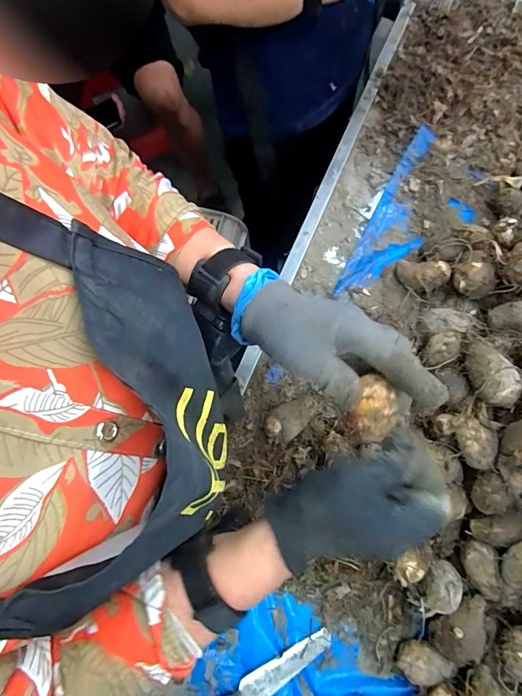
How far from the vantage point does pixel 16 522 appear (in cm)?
18.3

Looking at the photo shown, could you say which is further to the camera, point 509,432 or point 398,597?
point 398,597

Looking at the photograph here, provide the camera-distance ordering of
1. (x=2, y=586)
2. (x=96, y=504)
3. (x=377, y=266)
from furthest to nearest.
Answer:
(x=377, y=266), (x=96, y=504), (x=2, y=586)

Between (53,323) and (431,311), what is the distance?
0.43 metres

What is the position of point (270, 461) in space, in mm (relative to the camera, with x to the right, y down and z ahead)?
(12, 134, 467)

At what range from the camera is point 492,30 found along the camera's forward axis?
0.63 metres

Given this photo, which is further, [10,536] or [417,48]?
[417,48]

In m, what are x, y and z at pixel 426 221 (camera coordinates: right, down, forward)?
(0.238, -0.180, 0.572)

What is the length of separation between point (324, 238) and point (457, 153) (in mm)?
240

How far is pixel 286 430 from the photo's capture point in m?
0.45

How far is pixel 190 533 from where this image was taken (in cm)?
28.9

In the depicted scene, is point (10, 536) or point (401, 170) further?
point (401, 170)

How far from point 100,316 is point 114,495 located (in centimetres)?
10.0

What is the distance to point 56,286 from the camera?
20.7 centimetres

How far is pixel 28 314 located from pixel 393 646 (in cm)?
47.7

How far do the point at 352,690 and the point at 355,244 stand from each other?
53.5 cm

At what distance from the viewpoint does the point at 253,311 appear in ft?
1.00

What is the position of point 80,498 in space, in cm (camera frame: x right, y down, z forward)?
(-9.3, 7.8, 20.8)

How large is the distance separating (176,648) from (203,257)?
0.932 ft

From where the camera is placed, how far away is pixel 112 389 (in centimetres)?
22.6

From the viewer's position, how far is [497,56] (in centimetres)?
61.8

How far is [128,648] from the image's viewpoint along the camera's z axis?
258 mm

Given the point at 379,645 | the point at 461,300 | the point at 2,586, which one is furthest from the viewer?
the point at 461,300
